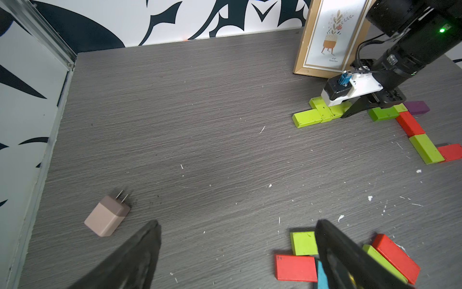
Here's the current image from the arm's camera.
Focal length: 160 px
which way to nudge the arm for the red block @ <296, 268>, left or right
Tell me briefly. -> That's right.
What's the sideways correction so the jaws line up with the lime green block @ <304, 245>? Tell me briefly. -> Estimate: 108 millimeters right.
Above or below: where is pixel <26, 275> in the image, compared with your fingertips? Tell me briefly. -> Pixel <26, 275> appears below the fingertips in the image.
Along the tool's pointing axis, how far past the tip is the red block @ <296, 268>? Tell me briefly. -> 71 millimeters or so.
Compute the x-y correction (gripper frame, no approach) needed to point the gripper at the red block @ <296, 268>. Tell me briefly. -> Go 90 millimeters right and 183 millimeters down.
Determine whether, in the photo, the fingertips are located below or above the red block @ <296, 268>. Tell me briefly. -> In the photo, the fingertips are above the red block @ <296, 268>.
